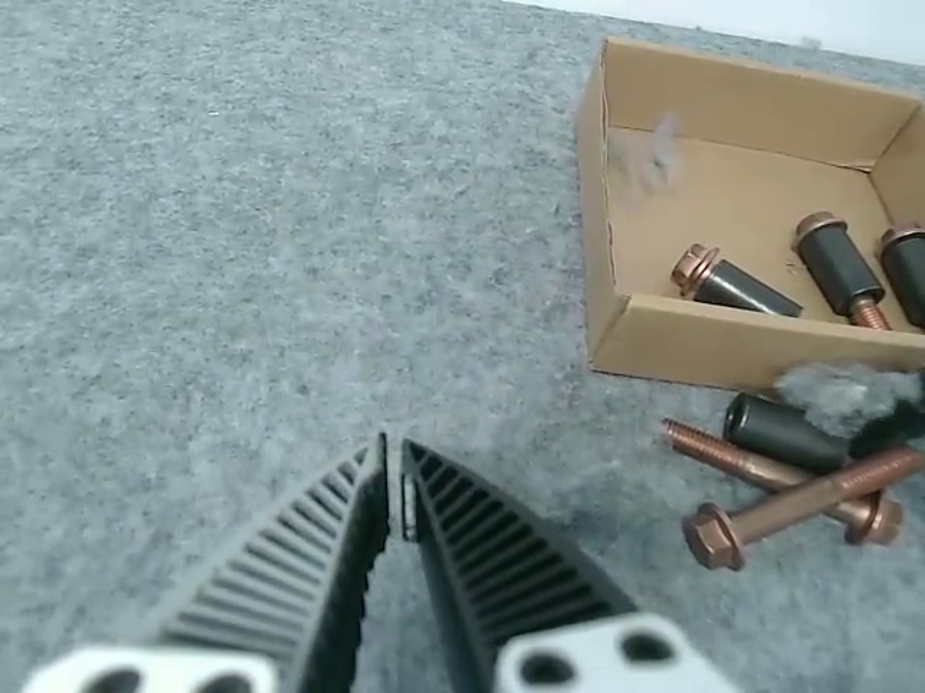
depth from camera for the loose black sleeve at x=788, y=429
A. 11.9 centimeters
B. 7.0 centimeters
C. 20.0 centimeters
C.
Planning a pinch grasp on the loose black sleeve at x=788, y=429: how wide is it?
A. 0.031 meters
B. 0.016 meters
B.
